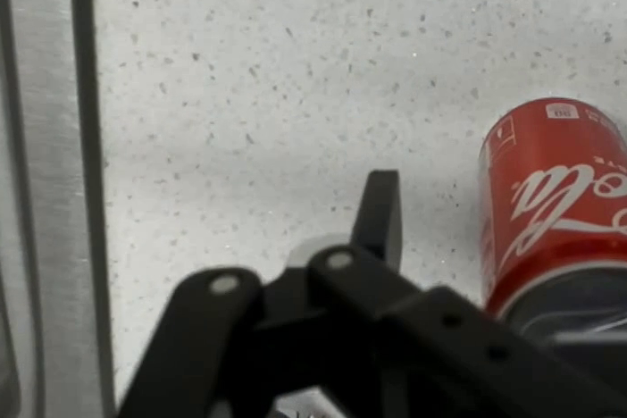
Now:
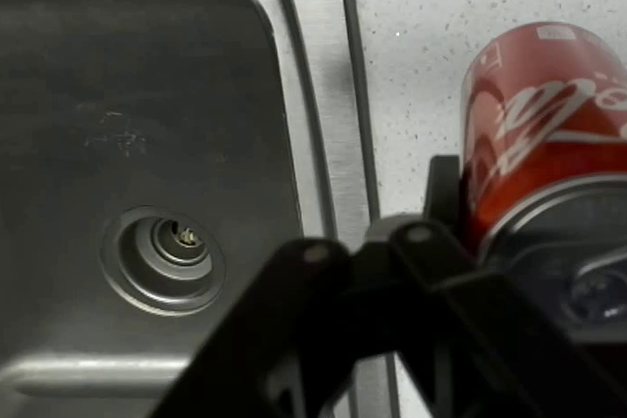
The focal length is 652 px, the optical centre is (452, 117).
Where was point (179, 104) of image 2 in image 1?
out of view
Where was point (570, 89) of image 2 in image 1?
moved
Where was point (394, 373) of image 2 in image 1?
[107, 284]
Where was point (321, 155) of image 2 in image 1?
out of view
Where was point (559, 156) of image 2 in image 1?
moved
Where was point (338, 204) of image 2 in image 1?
out of view
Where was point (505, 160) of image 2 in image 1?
moved
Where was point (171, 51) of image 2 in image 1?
out of view
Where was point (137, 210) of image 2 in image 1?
out of view
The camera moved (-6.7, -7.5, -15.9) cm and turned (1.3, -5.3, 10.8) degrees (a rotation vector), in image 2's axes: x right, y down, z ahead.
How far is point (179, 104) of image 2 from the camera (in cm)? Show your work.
Same point in image 1: out of view, so can't triangulate
Estimated depth ≈ 52.5 cm
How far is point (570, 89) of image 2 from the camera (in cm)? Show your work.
Same point in image 1: it moved, so can't triangulate
Estimated depth ≈ 15.8 cm
